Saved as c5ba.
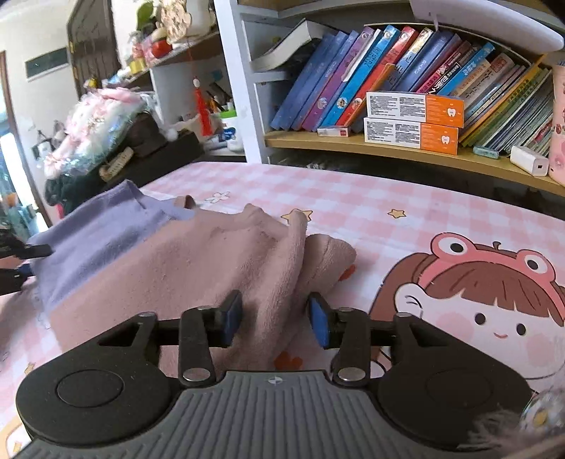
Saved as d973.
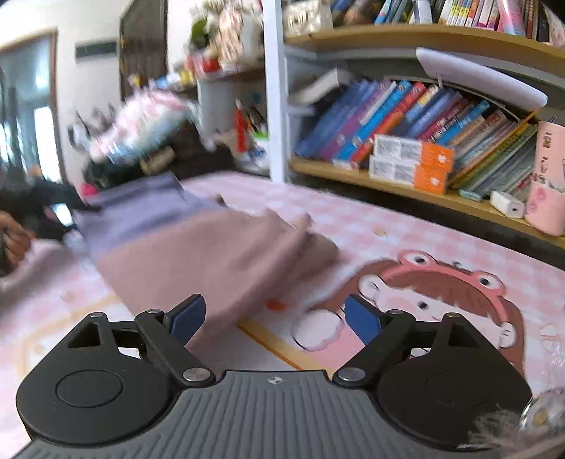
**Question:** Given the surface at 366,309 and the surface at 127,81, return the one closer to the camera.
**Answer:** surface at 366,309

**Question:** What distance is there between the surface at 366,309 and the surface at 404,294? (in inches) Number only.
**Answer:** 5.7

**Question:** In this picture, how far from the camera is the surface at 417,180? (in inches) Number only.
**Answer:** 15.5

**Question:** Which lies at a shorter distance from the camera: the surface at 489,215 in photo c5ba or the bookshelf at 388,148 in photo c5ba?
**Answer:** surface at 489,215 in photo c5ba

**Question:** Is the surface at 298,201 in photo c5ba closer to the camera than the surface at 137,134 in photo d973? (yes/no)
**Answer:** Yes

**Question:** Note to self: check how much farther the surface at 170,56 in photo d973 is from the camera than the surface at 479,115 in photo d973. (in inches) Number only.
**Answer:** 36.9

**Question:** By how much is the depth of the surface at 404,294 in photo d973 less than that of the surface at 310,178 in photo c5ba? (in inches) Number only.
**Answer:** 6.0

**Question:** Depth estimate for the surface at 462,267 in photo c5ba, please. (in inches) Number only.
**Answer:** 6.9

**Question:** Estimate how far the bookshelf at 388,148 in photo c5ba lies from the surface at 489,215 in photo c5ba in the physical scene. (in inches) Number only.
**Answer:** 6.8

